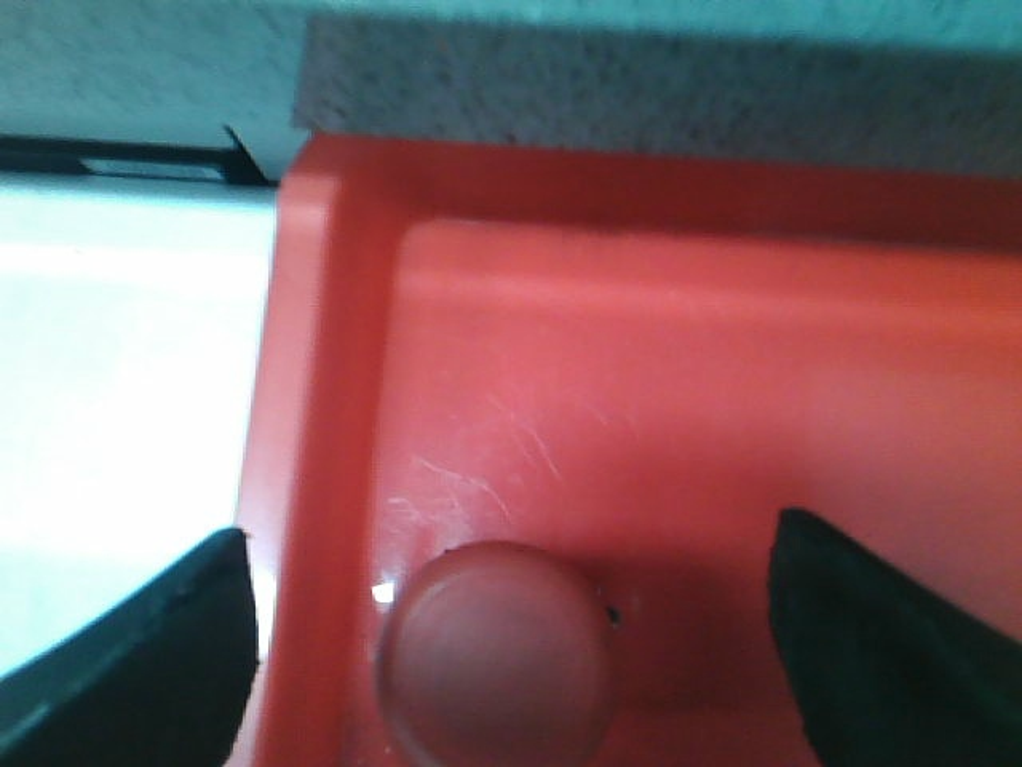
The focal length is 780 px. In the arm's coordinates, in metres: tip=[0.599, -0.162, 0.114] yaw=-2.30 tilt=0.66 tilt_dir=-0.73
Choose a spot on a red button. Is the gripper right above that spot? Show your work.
Red button: at (500, 655)
Where the gripper would land: (525, 582)
Gap right in the image ≈ -0.004 m
Gap up in the image ≈ -0.010 m
Image right, in the arm's axes = (cos(yaw), sin(yaw)) = (cos(-2.30), sin(-2.30)) = (-0.666, -0.746)
Image up, in the arm's axes = (-sin(yaw), cos(yaw)) = (0.746, -0.666)
Move = gap right × image right + gap up × image up = -0.004 × (-0.666, -0.746) + (-0.010) × (0.746, -0.666) = (-0.005, 0.010) m
Target = tip + move = (0.599, -0.162) + (-0.005, 0.010) = (0.594, -0.152) m
Distance to move = √((-0.005)² + 0.010²) = 0.011 m
Lined up (within 0.02 m)? 0.011 < 0.02, so yes
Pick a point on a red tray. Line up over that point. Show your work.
Red tray: at (671, 400)
Where the gripper would land: (525, 582)
Gap right in the image ≈ 0.040 m
Gap up in the image ≈ 0.048 m
Image right, in the arm's axes = (cos(yaw), sin(yaw)) = (cos(-2.30), sin(-2.30)) = (-0.666, -0.746)
Image up, in the arm's axes = (-sin(yaw), cos(yaw)) = (0.746, -0.666)
Move = gap right × image right + gap up × image up = 0.040 × (-0.666, -0.746) + 0.048 × (0.746, -0.666) = (0.009, -0.062) m
Target = tip + move = (0.599, -0.162) + (0.009, -0.062) = (0.608, -0.224) m
Distance to move = √(0.009² + (-0.062)²) = 0.063 m
Lined up to begin with (within 0.02 m)? 0.063 ≥ 0.02, so no
